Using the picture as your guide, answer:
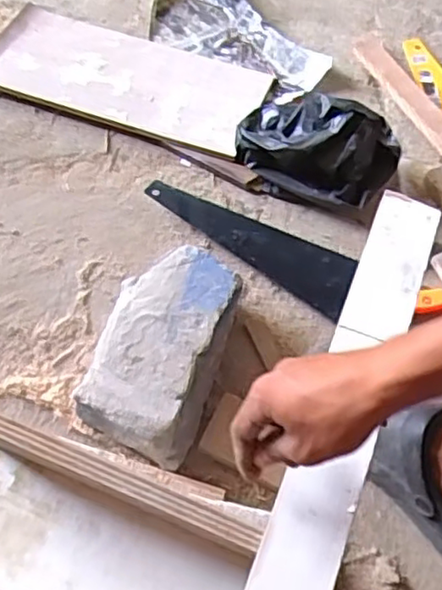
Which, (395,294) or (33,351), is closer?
(395,294)

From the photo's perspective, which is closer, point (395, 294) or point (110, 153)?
point (395, 294)

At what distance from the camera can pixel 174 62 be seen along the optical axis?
0.919 metres

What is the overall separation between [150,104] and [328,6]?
0.357 m

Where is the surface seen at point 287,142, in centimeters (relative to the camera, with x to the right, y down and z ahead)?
(8.3, -19.0, 80.5)

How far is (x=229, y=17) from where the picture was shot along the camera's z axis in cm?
97.4

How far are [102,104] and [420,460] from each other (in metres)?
0.587

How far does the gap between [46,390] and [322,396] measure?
0.391 metres

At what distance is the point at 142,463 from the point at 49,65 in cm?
56.2

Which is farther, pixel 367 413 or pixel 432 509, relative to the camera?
pixel 432 509

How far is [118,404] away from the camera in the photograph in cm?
63.0

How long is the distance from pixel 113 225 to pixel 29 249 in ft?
0.346

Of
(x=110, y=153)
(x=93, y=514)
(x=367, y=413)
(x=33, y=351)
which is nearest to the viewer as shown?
(x=367, y=413)

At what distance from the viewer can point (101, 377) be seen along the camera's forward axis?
2.103 ft

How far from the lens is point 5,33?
937 mm

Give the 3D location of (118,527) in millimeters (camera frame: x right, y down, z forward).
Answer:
(-86, 193, 563)

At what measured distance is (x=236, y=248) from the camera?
2.545 ft

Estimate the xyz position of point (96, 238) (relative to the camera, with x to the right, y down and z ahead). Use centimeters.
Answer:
(-15.3, -6.9, 79.8)

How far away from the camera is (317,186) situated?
2.634 feet

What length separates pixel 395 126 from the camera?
90.2 centimetres

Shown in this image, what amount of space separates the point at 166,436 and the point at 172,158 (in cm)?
39.2

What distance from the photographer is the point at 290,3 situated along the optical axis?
1.004m

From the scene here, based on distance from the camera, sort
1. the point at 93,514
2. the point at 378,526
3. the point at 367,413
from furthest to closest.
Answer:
the point at 378,526
the point at 93,514
the point at 367,413
